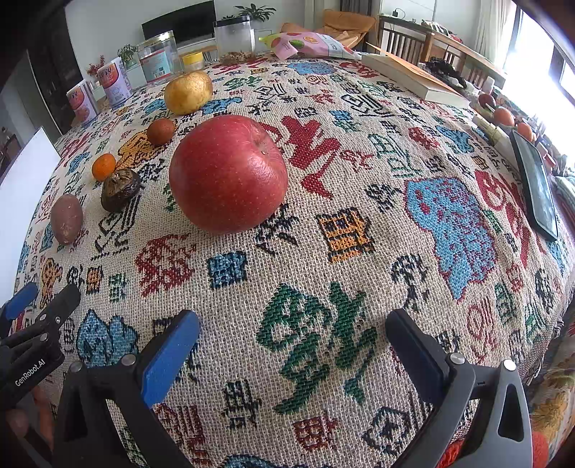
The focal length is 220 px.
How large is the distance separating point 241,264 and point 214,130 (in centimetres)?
7.5

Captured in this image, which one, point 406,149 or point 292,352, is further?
point 406,149

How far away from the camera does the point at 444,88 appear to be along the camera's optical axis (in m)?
0.241

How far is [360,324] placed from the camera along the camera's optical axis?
0.107 metres

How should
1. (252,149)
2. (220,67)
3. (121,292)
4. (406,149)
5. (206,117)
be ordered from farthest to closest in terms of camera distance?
(220,67), (206,117), (406,149), (121,292), (252,149)

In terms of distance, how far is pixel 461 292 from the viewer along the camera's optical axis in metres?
0.112

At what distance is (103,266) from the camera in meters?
0.125

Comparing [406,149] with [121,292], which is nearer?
[121,292]

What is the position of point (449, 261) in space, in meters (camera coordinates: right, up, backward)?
(0.109, -0.009, -0.124)

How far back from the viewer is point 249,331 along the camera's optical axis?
0.356 feet

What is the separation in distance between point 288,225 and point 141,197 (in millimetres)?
132

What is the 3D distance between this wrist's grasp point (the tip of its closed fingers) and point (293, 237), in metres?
0.043

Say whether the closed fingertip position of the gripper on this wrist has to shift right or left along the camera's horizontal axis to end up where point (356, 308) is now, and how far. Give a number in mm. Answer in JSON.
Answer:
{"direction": "right", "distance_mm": 34}

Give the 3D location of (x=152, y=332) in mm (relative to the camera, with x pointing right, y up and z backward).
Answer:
(-81, -50, -105)

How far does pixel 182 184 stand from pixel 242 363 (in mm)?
93

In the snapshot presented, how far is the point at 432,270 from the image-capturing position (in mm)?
121

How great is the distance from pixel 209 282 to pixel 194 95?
8.92 inches

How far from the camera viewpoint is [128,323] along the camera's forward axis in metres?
0.106

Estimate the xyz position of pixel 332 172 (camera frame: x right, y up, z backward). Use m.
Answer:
(0.032, 0.056, -0.159)

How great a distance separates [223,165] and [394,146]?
0.169 metres

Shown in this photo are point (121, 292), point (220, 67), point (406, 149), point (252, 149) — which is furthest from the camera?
point (220, 67)

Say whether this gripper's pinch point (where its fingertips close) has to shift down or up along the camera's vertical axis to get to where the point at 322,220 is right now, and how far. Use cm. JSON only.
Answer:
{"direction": "up", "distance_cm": 5.4}

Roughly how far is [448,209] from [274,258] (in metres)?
0.141

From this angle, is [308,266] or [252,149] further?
[308,266]

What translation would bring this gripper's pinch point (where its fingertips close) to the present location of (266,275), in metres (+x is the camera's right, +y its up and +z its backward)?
(-0.015, 0.021, 0.007)

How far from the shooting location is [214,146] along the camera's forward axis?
0.294 ft

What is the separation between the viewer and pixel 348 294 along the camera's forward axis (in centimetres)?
11.7
